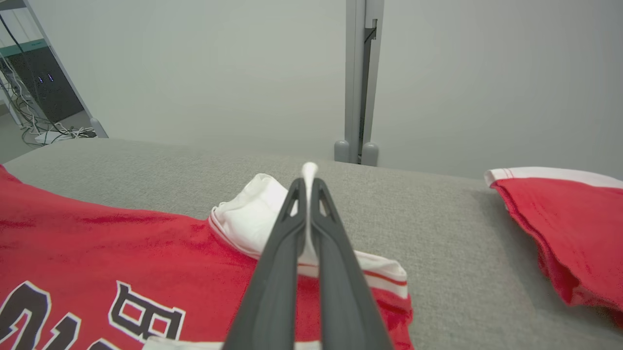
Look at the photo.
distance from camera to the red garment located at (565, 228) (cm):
15.9
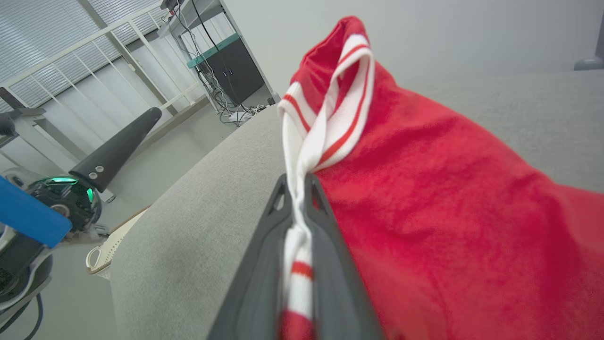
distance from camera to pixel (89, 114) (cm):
191.1
